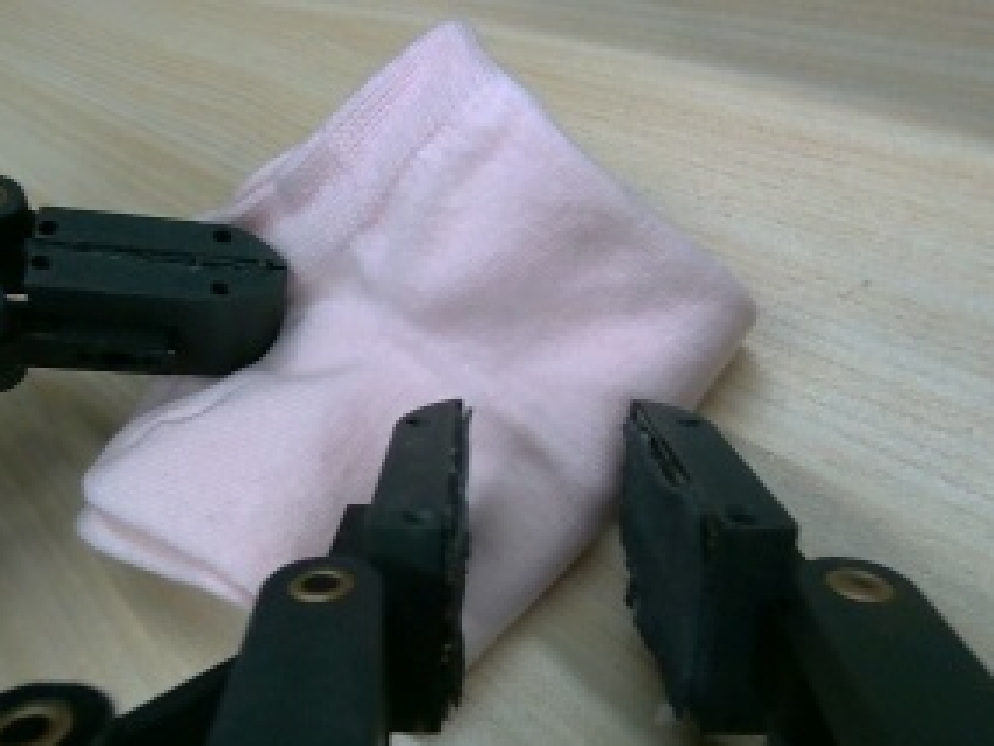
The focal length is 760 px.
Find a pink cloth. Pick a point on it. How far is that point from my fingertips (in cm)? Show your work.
Where the fingertips would meet: at (541, 464), depth ≈ 11.2 cm
Pink cloth: at (502, 288), depth ≈ 9.6 cm
Forward = object depth - fingertip depth = 9.6 - 11.2 = -1.6 cm
Right of the fingertips ≈ -0.6 cm
Down from the fingertips ≈ -2.3 cm
Straight-line distance = √(forward² + right² + down²) = √((-1.6)² + (-0.6)² + (-2.3)²) = 2.9 cm
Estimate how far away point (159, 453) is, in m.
0.100
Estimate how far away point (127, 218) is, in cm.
12.6
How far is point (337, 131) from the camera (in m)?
0.106
